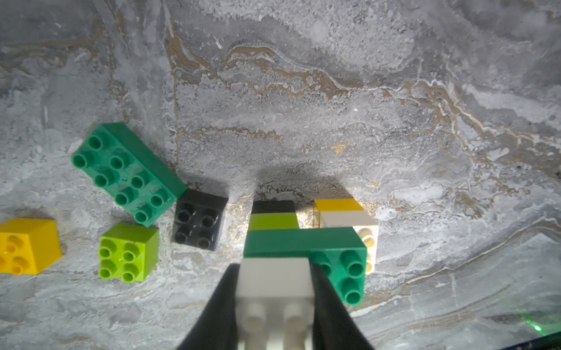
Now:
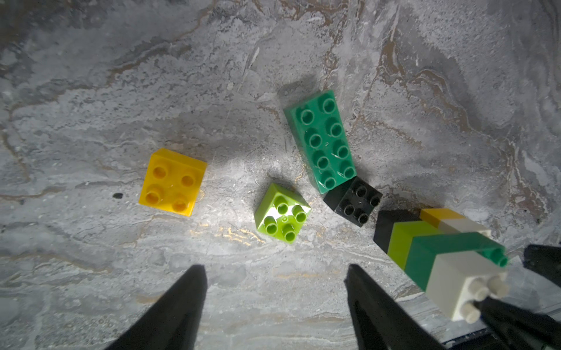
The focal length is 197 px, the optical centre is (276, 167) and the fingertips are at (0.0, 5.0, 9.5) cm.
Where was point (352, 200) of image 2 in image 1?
[177, 228]
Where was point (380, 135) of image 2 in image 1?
[214, 141]
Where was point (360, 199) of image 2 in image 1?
[190, 223]
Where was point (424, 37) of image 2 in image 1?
[213, 13]
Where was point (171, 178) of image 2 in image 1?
out of view
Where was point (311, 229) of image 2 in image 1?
[185, 258]
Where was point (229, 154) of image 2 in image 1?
[69, 207]
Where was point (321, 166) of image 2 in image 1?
[123, 203]
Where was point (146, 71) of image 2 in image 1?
out of view
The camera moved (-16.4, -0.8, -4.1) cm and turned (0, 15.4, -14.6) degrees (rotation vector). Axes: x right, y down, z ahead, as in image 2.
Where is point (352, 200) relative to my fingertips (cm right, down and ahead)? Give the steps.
In image 1: (177, 228)
Lens distortion: small
With the camera's turn undone = (177, 228) rotated by (0, -15.4, 14.6) degrees = (82, 201)
Shift in x = 82 - 352 = -270 px
Pixels from centre = 82 - 276 = -194 px
Depth = (focal length · move right - pixels from centre · move ahead) / shift = (197 · (-16.4) - (-194) · (-4.1)) / (-270) = (-3230.8 - 795.4) / (-270) = -4026.2 / (-270) = 14.9 cm
Right of the camera ≈ 5.7 cm
Down from the camera ≈ 2.3 cm
From the fingertips = (right, down, depth) - fingertips = (5.7, 2.3, 14.9) - (0.0, 5.0, 9.5) = (5.7, -2.7, 5.4) cm
Between the fingers? no
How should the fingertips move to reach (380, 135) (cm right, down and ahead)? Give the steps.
In image 1: (214, 141)
Lens distortion: small
With the camera's turn undone = (214, 141) rotated by (0, -15.4, 14.6) degrees = (160, 114)
Shift in x = 160 - 380 = -220 px
Pixels from centre = 160 - 276 = -116 px
Depth = (focal length · move right - pixels from centre · move ahead) / shift = (197 · (-16.4) - (-116) · (-4.1)) / (-220) = (-3230.8 - 475.6) / (-220) = -3706.4 / (-220) = 16.8 cm
Right of the camera = (x - centre x) · depth / focal length = (380 - 276) · 16.8 / 197 = 8.9 cm
Down from the camera = (y - centre y) · depth / focal length = (135 - 167) · 16.8 / 197 = -2.7 cm
From the fingertips = (right, down, depth) - fingertips = (8.9, -2.7, 16.8) - (0.0, 5.0, 9.5) = (8.9, -7.7, 7.3) cm
Between the fingers? no
